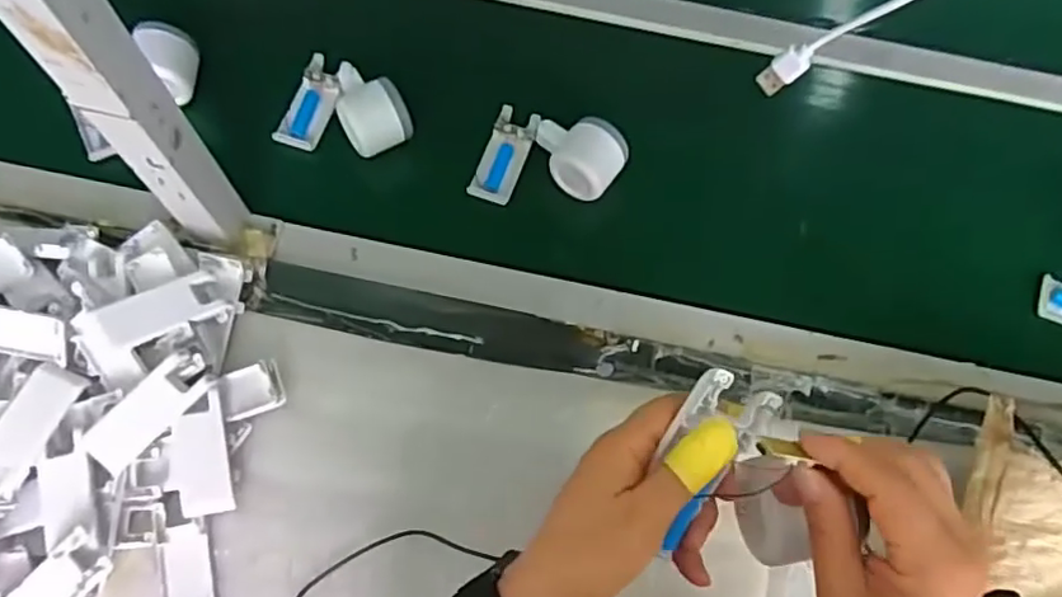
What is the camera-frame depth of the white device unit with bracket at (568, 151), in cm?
66.7
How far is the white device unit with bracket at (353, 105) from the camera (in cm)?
67.6
